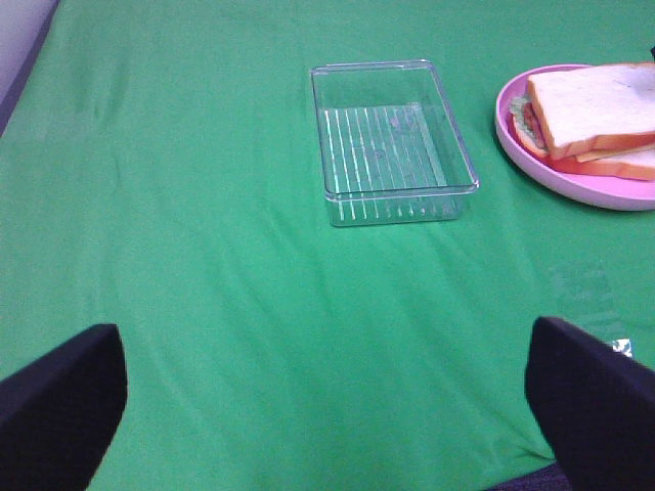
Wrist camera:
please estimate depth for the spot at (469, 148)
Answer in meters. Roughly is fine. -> about 0.53 meters
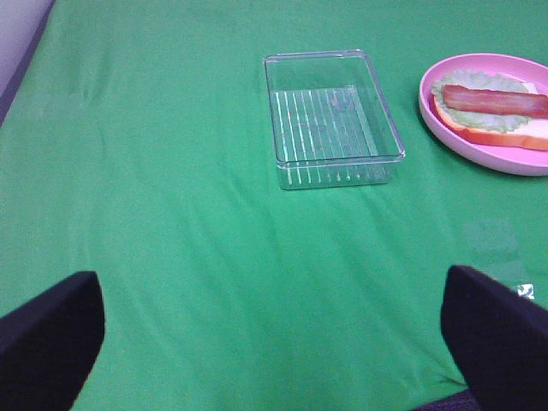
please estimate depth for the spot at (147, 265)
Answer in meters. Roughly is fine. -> about 0.40 meters
